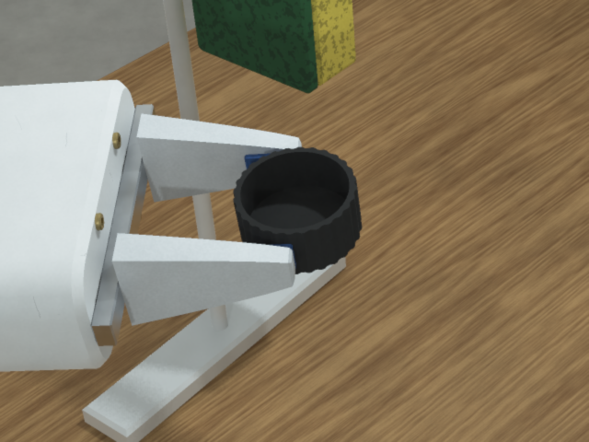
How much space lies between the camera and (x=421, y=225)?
79.3cm

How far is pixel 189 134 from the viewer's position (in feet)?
1.46

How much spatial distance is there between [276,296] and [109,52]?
158.1cm

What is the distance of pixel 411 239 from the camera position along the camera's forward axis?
78.4cm

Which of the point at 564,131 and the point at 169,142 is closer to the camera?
the point at 169,142

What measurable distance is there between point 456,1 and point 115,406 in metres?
0.42

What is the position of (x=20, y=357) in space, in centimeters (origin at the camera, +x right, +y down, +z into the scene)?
(-7.7, 3.9, 41.4)

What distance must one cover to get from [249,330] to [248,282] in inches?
12.09

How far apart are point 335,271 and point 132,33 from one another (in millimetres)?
1603

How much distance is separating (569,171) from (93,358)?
0.46m

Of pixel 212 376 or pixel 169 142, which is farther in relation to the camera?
pixel 212 376

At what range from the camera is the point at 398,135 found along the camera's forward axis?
0.86m

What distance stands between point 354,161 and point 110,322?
0.45 m

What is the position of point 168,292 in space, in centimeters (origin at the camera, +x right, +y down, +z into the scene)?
(-3.6, 2.0, 41.7)

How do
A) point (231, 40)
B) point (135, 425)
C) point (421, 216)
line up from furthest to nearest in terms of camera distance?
point (421, 216)
point (135, 425)
point (231, 40)

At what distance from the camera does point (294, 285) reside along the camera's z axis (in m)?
0.74

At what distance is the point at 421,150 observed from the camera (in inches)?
33.36

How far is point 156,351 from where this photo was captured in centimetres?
71.2

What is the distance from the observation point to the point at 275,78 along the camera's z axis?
593mm

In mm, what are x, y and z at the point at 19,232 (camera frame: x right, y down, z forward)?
(-77, 3, 410)

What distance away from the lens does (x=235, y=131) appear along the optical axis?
0.45 meters

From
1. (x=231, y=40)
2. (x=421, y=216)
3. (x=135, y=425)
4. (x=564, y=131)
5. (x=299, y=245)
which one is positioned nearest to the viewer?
(x=299, y=245)
